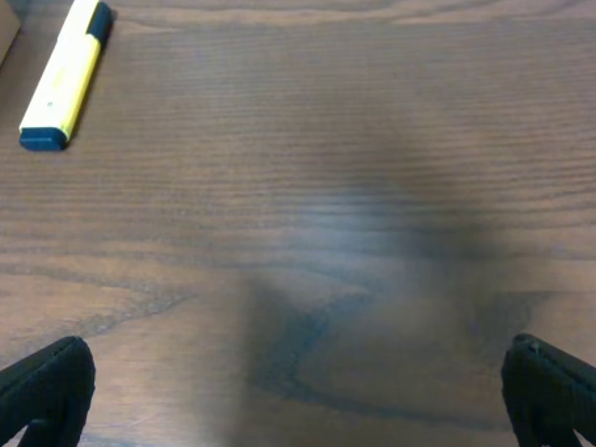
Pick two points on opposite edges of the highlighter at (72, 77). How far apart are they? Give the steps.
Actual size ≈ 2.8 cm
Edges: (46, 66), (89, 85)
Size in the image = sqrt((89 - 46)^2 + (85 - 66)^2) = 47 px
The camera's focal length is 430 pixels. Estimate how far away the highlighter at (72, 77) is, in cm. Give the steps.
Depth = focal length * actual size / size in the image = 430 * 2.8 / 47 = 25.6 cm
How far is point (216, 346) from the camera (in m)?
0.180
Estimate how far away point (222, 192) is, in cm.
21.6
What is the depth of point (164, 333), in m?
0.183
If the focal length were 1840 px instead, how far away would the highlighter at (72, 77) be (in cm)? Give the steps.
Depth = focal length * actual size / size in the image = 1840 * 2.8 / 47 = 109.6 cm
